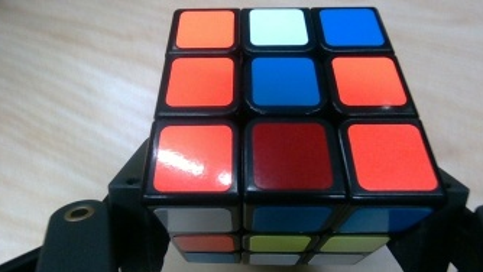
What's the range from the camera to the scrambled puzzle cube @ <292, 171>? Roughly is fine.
5cm.
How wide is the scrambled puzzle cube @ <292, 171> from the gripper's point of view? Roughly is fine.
5cm.
